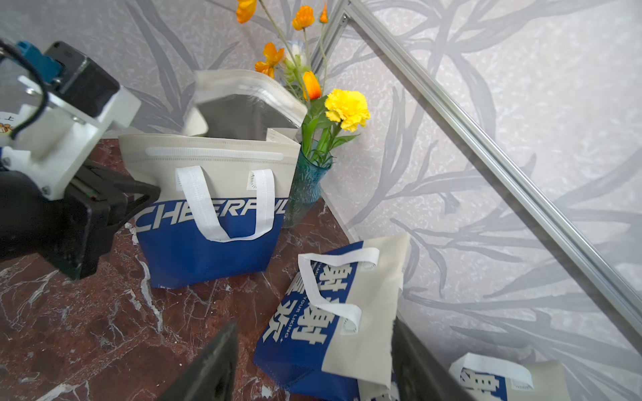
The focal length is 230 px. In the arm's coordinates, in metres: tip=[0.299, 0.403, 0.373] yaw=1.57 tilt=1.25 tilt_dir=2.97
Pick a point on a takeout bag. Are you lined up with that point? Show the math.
Takeout bag: at (209, 250)
Spot straight below the gripper: (198, 397)
Gap right in the image ≈ -0.052 m (measured in the arm's xy plane; from this camera angle, the point appears right of the landing spot)
Gap up in the image ≈ 0.152 m
Image right, in the arm's axes = (cos(yaw), sin(yaw)) = (cos(1.57), sin(1.57)) = (0.001, 1.000)
Image up, in the arm's axes = (-sin(yaw), cos(yaw)) = (-1.000, 0.001)
Move = gap right * image right + gap up * image up = -0.052 * (0.001, 1.000) + 0.152 * (-1.000, 0.001) = (-0.152, -0.052) m
New position = tip + move = (0.299, 0.403) + (-0.152, -0.052) = (0.147, 0.351) m
Distance to move = sqrt((-0.152)^2 + (-0.052)^2) = 0.161 m
Lined up (within 0.02 m)? 0.161 >= 0.02, so no
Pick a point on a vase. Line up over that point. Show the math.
Vase: at (305, 187)
Spot straight below the gripper: (198, 397)
Gap right in the image ≈ 0.091 m
Gap up in the image ≈ 0.330 m
Image right, in the arm's axes = (cos(yaw), sin(yaw)) = (cos(1.57), sin(1.57)) = (0.001, 1.000)
Image up, in the arm's axes = (-sin(yaw), cos(yaw)) = (-1.000, 0.001)
Move = gap right * image right + gap up * image up = 0.091 * (0.001, 1.000) + 0.330 * (-1.000, 0.001) = (-0.330, 0.091) m
New position = tip + move = (0.299, 0.403) + (-0.330, 0.091) = (-0.031, 0.494) m
Distance to move = sqrt((-0.330)^2 + 0.091^2) = 0.342 m
Lined up to begin with (within 0.02 m)? 0.342 >= 0.02, so no
